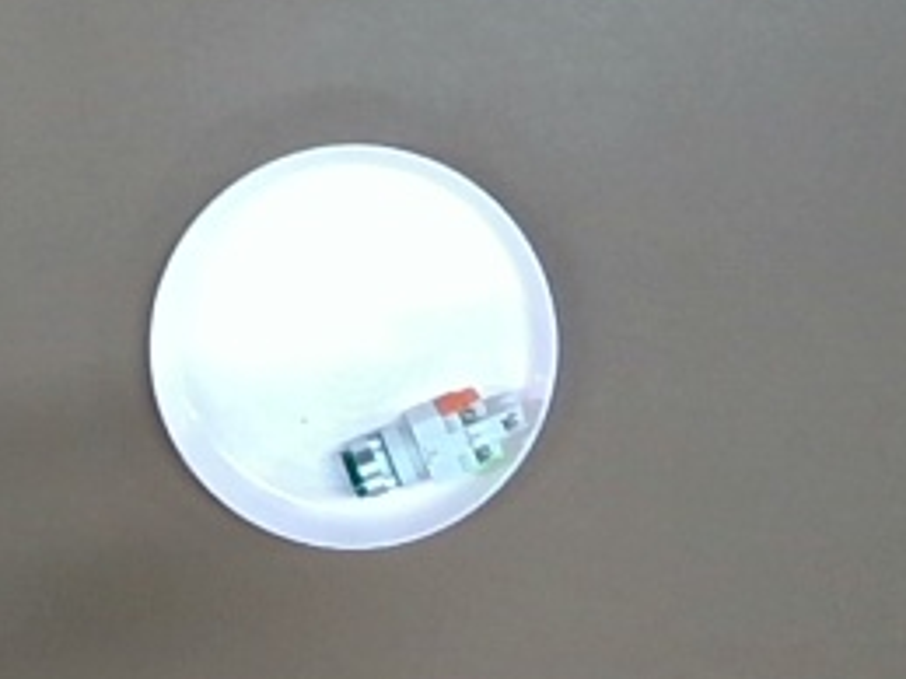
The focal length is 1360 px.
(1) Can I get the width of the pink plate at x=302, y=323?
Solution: approx. 0.187 meters
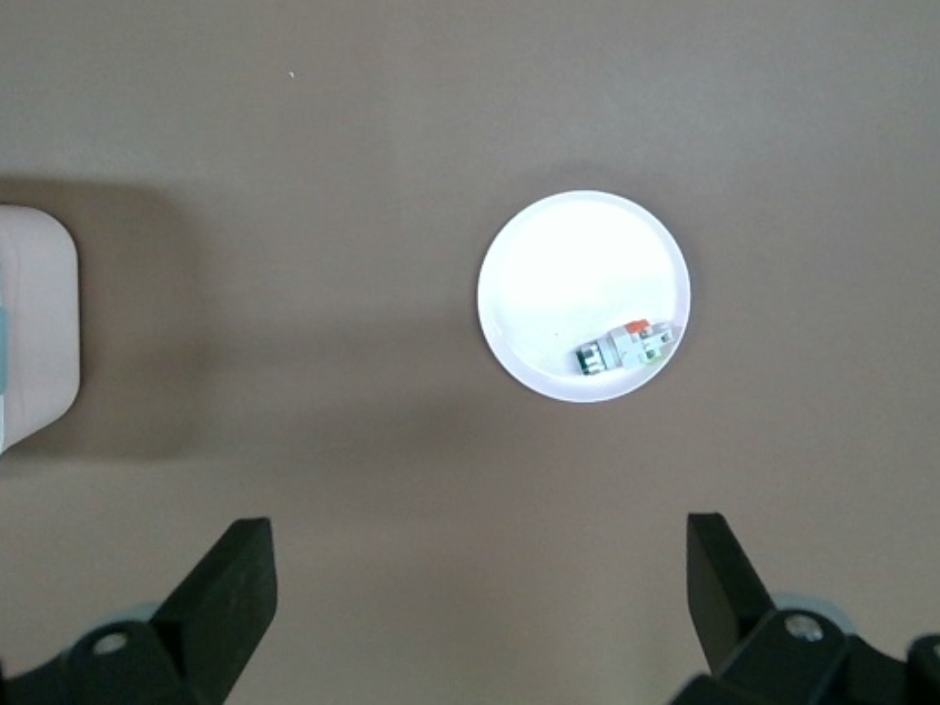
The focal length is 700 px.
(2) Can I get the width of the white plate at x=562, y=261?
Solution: approx. 0.187 meters
